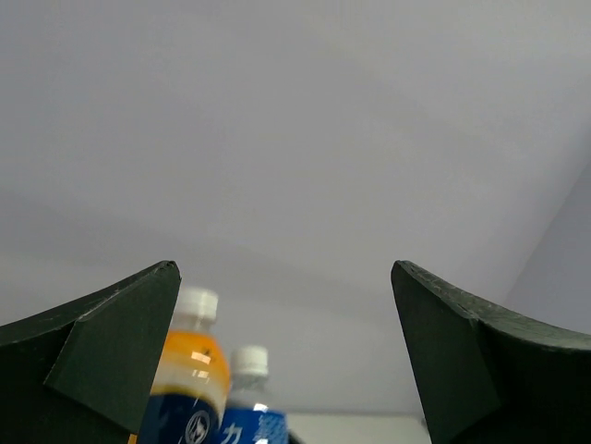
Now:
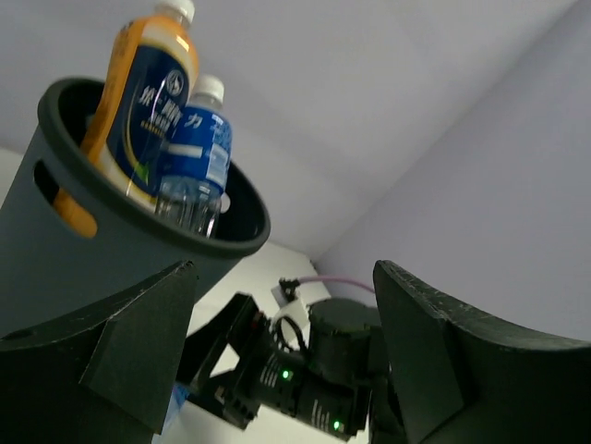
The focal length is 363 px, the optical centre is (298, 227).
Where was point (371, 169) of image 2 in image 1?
hidden
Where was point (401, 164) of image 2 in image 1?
[493, 289]
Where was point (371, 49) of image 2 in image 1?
[423, 194]
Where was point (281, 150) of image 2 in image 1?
[352, 319]
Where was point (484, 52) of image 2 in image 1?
[552, 152]
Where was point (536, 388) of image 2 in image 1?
on the gripper
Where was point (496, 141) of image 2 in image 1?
out of view
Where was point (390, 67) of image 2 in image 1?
[449, 203]
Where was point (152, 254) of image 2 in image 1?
out of view
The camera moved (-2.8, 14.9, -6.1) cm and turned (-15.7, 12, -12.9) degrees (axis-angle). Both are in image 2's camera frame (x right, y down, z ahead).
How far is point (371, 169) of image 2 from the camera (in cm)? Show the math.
Same point in image 1: hidden, so can't triangulate
Depth by eye ≈ 93.3 cm
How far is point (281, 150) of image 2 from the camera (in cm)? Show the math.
Same point in image 1: (352, 319)
Lens distortion: small
Without the rotation = (352, 319) rotated by (15.7, -12, 12.9) degrees = (265, 219)
Disparity in y = 219 − 150 = 69 px
Pixels from centre = 219 − 227 = -8 px
Depth = (focal length × move down − pixels from centre × move ahead) / disparity = (363 × 14.9 − (-8) × (-6.1)) / 69 = (5408.7 − 48.8) / 69 = 5359.9 / 69 = 77.7 cm
